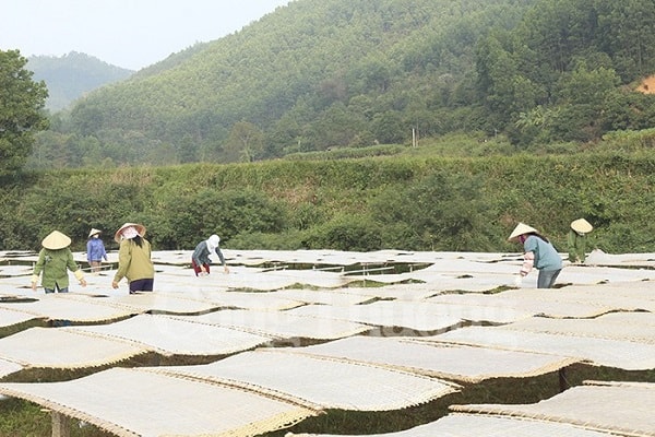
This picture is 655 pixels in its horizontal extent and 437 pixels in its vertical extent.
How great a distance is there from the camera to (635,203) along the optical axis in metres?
20.3

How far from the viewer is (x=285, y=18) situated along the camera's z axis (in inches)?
3014

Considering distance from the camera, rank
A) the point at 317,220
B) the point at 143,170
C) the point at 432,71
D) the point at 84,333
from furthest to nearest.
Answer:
the point at 432,71, the point at 143,170, the point at 317,220, the point at 84,333

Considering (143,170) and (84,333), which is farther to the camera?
(143,170)

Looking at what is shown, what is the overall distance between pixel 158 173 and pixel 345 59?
131 ft

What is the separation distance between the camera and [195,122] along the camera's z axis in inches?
2317

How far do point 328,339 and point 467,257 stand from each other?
7526 mm

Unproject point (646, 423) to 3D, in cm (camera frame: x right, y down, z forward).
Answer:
(124, 80, 284)

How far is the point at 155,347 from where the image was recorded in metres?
4.99

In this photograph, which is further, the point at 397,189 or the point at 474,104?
the point at 474,104

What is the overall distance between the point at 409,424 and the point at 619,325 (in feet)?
5.84

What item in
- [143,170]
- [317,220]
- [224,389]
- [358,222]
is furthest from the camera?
[143,170]

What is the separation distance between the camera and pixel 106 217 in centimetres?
2248

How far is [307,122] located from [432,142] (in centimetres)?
1611

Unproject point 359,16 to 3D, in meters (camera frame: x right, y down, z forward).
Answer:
(3.14, -19.66, 71.38)

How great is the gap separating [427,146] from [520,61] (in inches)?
314

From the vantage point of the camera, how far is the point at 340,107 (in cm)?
4950

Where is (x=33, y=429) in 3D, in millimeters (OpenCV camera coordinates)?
(-2011, 1444, 5000)

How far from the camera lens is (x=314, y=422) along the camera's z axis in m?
5.10

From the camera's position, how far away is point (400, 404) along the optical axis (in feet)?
11.1

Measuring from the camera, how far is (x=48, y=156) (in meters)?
48.2

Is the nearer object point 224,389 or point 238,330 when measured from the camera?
point 224,389

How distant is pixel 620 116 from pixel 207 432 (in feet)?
97.1
